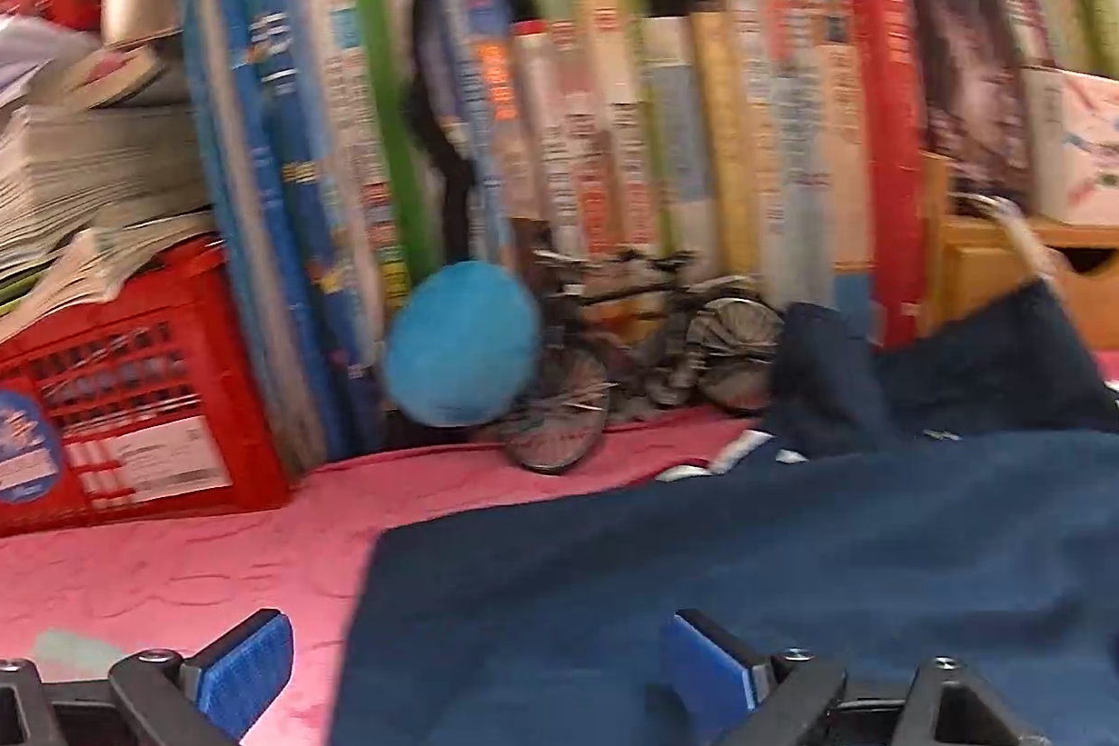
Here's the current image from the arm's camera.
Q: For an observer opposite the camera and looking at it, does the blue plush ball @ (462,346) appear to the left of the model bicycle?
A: no
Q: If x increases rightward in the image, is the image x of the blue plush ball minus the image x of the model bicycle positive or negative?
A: negative
